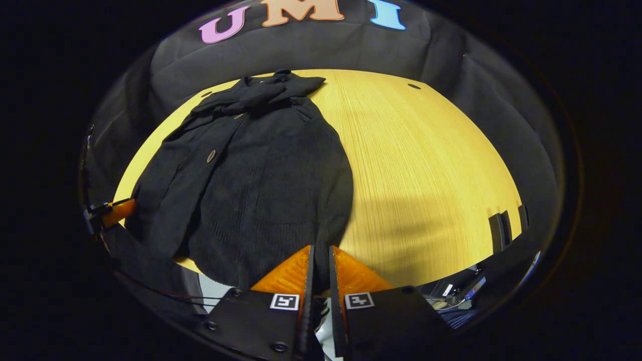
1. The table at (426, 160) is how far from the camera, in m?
0.198
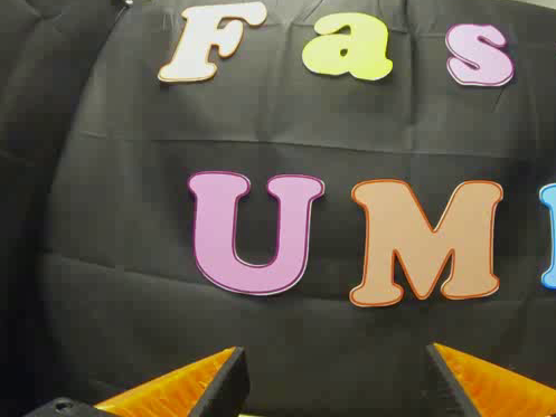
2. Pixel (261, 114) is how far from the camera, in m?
0.796
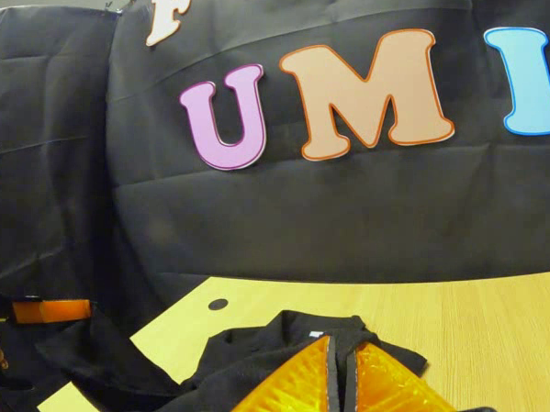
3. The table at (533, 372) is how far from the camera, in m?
0.241
